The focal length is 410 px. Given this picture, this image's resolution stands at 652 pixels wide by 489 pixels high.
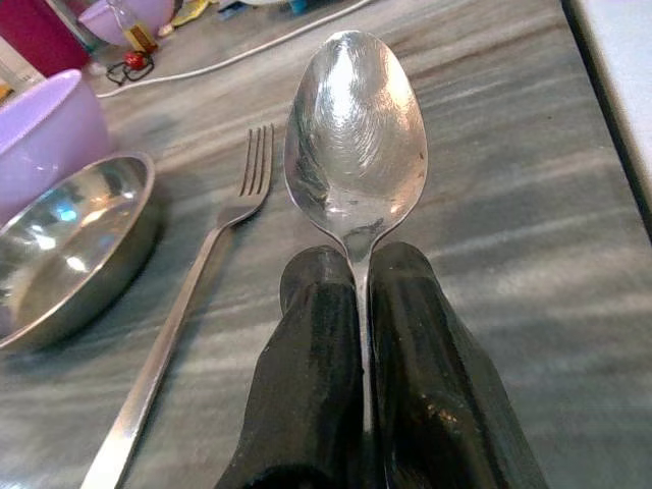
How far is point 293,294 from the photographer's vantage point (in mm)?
85

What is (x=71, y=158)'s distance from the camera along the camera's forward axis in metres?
0.27

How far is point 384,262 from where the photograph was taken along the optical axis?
3.70 inches

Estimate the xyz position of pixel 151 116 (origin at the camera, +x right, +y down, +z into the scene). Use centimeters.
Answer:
(-14.6, -10.4, 34.7)

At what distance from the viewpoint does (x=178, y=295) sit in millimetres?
177

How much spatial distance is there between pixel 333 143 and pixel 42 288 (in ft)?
0.67

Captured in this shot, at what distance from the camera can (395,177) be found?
0.11m

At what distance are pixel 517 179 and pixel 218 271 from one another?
123 mm

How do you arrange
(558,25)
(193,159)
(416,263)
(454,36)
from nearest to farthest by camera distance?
1. (416,263)
2. (558,25)
3. (454,36)
4. (193,159)

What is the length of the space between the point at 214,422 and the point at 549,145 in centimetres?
14.8

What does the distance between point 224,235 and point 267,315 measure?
2.19 inches

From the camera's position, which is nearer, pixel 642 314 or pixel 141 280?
pixel 642 314

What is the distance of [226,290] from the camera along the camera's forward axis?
0.17m

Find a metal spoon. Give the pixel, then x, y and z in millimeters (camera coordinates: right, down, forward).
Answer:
[356,144], at (9, -26, 113)

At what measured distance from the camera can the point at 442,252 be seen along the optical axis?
0.14 m

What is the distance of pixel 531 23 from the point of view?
0.20 m

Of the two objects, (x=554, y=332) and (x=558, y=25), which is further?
(x=558, y=25)

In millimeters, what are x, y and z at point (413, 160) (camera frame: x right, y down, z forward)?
(24, -21, 112)
